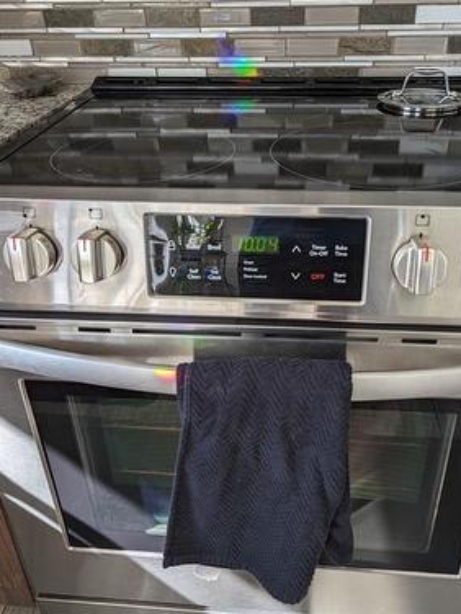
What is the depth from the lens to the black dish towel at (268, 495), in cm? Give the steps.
Opposite edges: (282, 355), (282, 603)
Actual span parallel to the image plane: about 31.1 cm
Apparent span = 603 - 355 = 248 px
Focal length: about 610 px
Distance = focal length * actual span / apparent span = 610 * 31.1 / 248 = 76.5 cm
